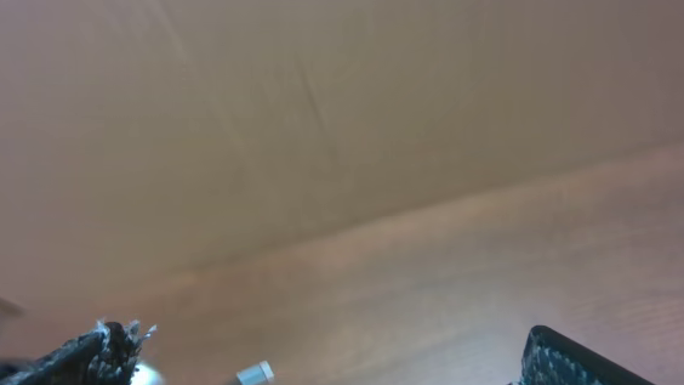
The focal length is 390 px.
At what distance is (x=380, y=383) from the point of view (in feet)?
1.902

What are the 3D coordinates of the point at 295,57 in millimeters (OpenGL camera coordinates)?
(-63, 181, -531)

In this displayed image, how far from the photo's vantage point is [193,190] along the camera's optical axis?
67.7 cm

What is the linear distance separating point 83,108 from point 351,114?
15.02 inches

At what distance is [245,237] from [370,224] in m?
0.250

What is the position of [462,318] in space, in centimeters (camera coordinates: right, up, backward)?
(18.5, -19.4, -60.5)

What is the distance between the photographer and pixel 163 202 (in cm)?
68.7

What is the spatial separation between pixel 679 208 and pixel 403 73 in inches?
18.75

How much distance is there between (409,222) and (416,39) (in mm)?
339

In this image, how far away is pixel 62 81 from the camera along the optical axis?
50.9 cm

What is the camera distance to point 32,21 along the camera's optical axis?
17.88 inches

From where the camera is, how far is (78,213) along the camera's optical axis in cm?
67.9

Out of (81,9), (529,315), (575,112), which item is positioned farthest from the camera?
(575,112)

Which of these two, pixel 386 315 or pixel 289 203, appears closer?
pixel 386 315

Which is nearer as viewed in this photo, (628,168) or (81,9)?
(81,9)

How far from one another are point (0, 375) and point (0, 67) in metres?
0.402

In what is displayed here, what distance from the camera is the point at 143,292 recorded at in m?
0.844

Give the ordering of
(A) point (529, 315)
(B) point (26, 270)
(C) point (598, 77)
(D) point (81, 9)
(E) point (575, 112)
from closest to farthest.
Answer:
1. (D) point (81, 9)
2. (A) point (529, 315)
3. (C) point (598, 77)
4. (E) point (575, 112)
5. (B) point (26, 270)

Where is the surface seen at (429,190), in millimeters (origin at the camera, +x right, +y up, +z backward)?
(166, 4, -752)

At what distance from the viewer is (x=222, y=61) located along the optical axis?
52.0 cm

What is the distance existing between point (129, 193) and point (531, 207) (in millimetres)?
694

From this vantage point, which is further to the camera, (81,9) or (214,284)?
(214,284)

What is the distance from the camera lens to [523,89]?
61.5cm
